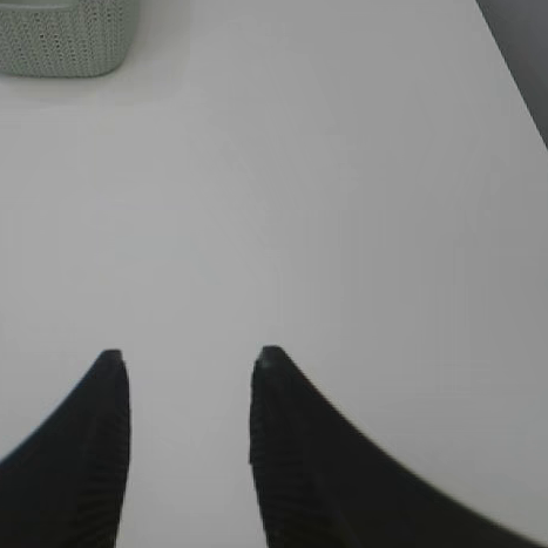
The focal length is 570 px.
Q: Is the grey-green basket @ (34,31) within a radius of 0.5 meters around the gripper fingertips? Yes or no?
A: Yes.
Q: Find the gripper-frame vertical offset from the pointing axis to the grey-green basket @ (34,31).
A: Up 0.038 meters.
